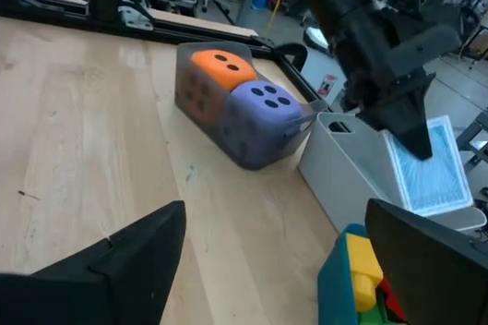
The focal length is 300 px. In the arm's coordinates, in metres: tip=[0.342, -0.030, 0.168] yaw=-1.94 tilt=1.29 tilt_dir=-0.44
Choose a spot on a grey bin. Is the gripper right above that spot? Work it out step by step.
Grey bin: at (351, 168)
Going straight down, the gripper lands: below the picture
Offset right in the picture ≈ 0.131 m
Offset up in the picture ≈ 0.177 m
Picture right, in the arm's axes = (cos(yaw), sin(yaw)) = (cos(-1.94), sin(-1.94)) = (-0.361, -0.933)
Picture up, in the arm's axes = (-sin(yaw), cos(yaw)) = (0.933, -0.361)
Move = offset right × picture right + offset up × picture up = 0.131 × (-0.361, -0.933) + 0.177 × (0.933, -0.361) = (0.118, -0.186) m
Goal = tip + move = (0.342, -0.030) + (0.118, -0.186) = (0.460, -0.216) m
Distance to move = √(0.118² + (-0.186)²) = 0.220 m
Lined up (within 0.02 m)? 0.220 ≥ 0.02, so no
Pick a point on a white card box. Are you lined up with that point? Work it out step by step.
White card box: at (429, 173)
Going straight down, the gripper lands: below the picture
Offset right in the picture ≈ 0.189 m
Offset up in the picture ≈ 0.148 m
Picture right, in the arm's axes = (cos(yaw), sin(yaw)) = (cos(-1.94), sin(-1.94)) = (-0.361, -0.933)
Picture up, in the arm's axes = (-sin(yaw), cos(yaw)) = (0.933, -0.361)
Move = offset right × picture right + offset up × picture up = 0.189 × (-0.361, -0.933) + 0.148 × (0.933, -0.361) = (0.070, -0.230) m
Goal = tip + move = (0.342, -0.030) + (0.070, -0.230) = (0.412, -0.260) m
Distance to move = √(0.070² + (-0.230)²) = 0.240 m
Lined up (within 0.02 m)? 0.240 ≥ 0.02, so no
